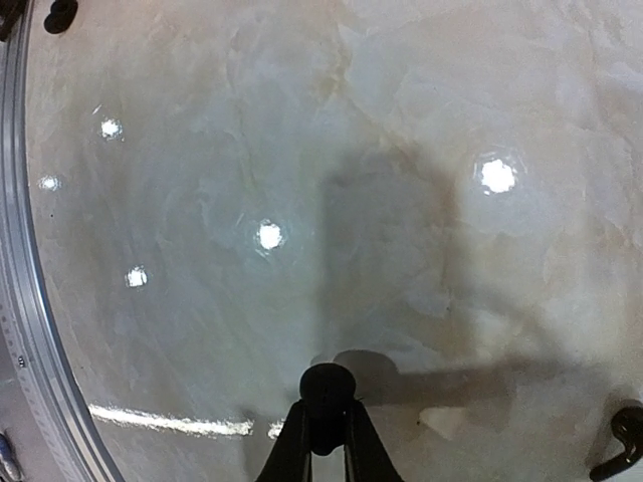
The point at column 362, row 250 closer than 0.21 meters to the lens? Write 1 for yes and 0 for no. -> 1
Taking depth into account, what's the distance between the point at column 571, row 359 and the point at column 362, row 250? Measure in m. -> I get 0.072 meters.
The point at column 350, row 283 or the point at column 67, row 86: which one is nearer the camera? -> The point at column 350, row 283.
